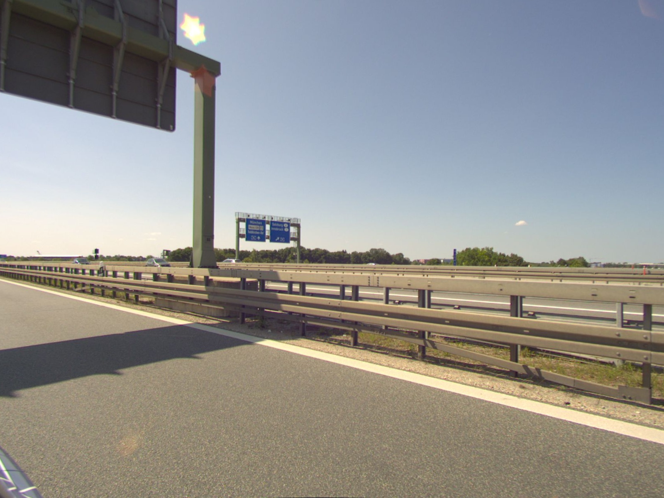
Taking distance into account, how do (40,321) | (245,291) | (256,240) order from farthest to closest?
(256,240) > (40,321) > (245,291)

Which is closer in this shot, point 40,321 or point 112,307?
point 40,321

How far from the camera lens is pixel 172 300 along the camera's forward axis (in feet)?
38.1

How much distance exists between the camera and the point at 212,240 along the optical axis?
12132mm

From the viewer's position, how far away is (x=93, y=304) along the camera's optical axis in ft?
42.7

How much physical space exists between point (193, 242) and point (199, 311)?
2339 mm

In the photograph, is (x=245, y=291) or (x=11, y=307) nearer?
(x=245, y=291)

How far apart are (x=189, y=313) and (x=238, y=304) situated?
3024mm

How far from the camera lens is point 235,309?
9421 millimetres

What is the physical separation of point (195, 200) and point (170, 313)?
3306mm

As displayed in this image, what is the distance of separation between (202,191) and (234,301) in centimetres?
445

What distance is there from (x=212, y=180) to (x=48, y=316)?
5458 mm

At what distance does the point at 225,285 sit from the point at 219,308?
2.59 ft

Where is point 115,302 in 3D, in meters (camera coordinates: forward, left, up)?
(13.88, 7.42, -1.77)

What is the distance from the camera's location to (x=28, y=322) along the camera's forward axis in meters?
9.35

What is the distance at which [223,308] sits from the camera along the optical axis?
9.76 metres

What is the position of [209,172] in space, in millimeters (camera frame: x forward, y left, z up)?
(12118, 3655, 2213)

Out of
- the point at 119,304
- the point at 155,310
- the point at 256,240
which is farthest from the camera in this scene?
the point at 256,240

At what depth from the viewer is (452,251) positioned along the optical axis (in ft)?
199

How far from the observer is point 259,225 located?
78972mm

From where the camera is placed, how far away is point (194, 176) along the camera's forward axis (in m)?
12.3

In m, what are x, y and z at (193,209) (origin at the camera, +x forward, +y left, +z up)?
(12.17, 4.16, 1.14)
